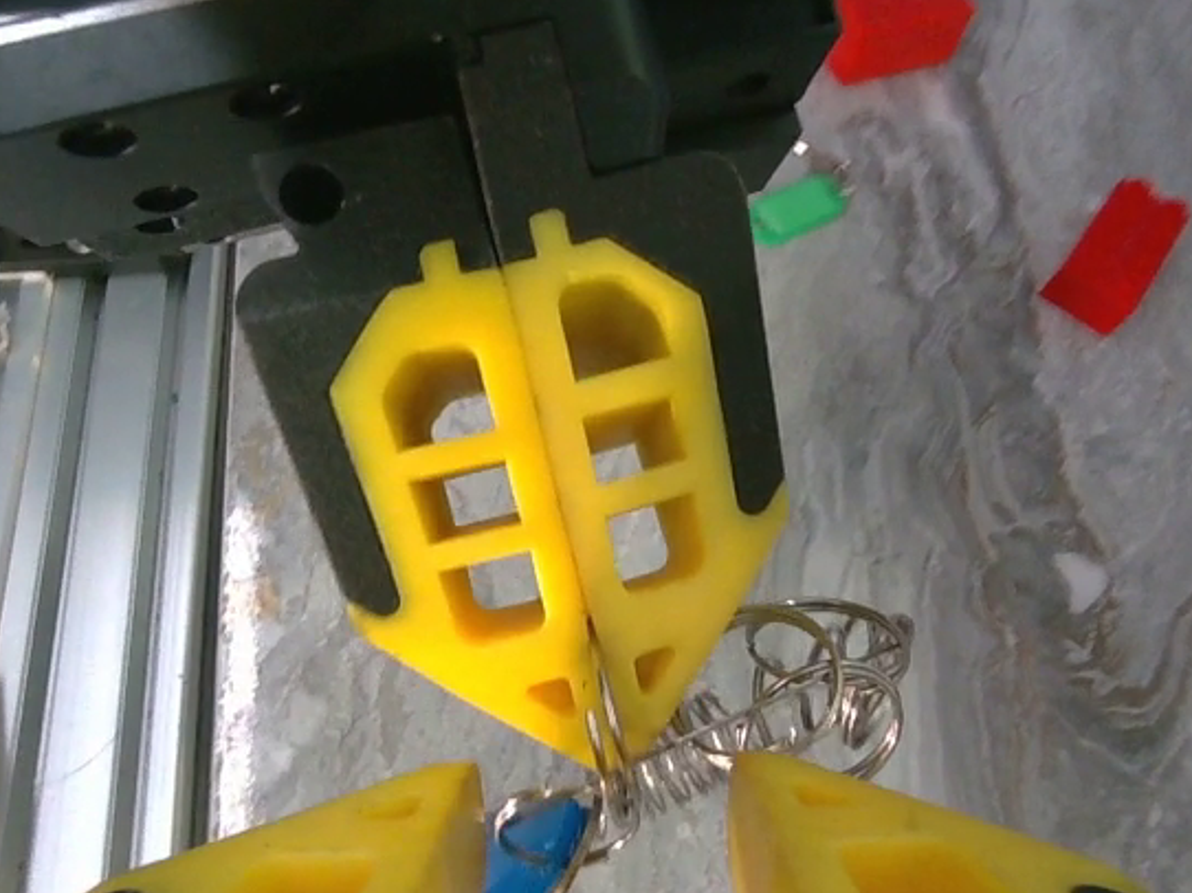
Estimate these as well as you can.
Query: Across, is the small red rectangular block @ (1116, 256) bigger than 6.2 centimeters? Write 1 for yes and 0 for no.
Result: 0
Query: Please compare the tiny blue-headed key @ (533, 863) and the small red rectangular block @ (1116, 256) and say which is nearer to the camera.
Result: Looks like the tiny blue-headed key.
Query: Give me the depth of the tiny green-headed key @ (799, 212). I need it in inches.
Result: 14.0 inches or so.
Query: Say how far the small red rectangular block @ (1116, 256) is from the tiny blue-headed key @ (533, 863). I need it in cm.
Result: It's about 33.9 centimeters.
